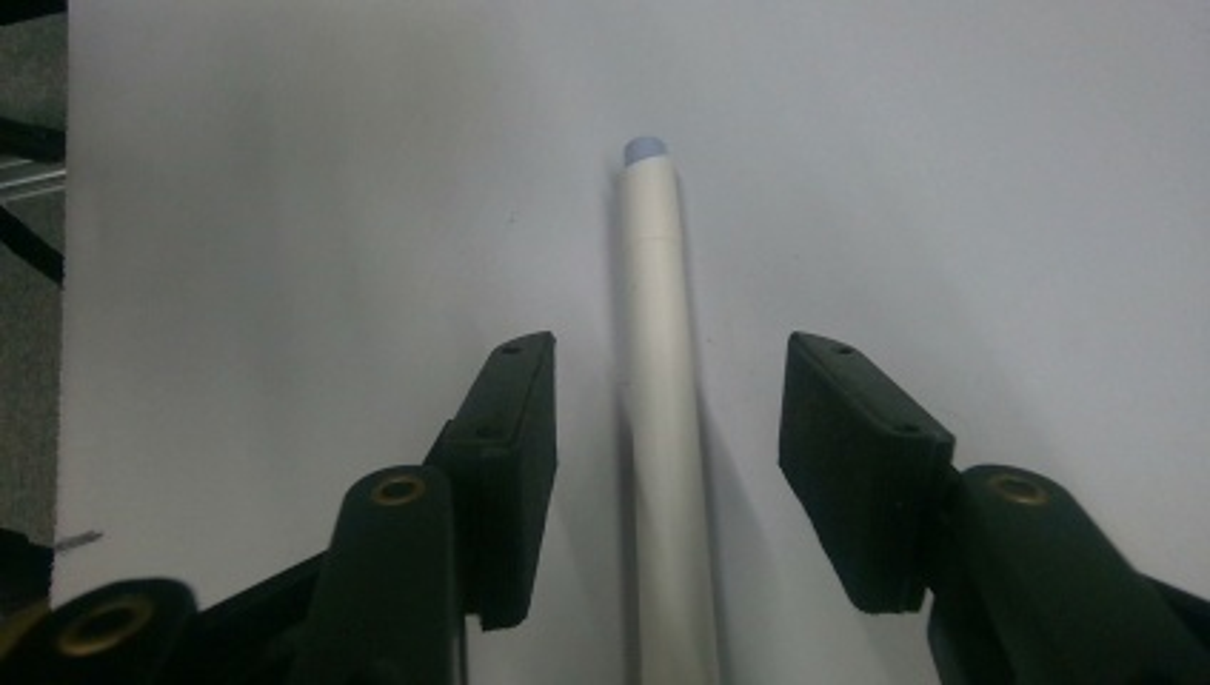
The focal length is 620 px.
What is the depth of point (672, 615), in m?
0.11
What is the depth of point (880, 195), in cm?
15.3
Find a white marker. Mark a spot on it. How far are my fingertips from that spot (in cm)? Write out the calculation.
Where the fingertips would meet: pixel (653, 378), depth ≈ 11.2 cm
White marker: pixel (677, 643), depth ≈ 10.5 cm
Forward = object depth − fingertip depth = 10.5 − 11.2 = -0.7 cm
Right of the fingertips ≈ 0.4 cm
Down from the fingertips ≈ 4.5 cm
Total distance = √(forward² + right² + down²) = √((-0.7)² + 0.4² + 4.5²) = 4.6 cm
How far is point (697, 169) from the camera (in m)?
0.16
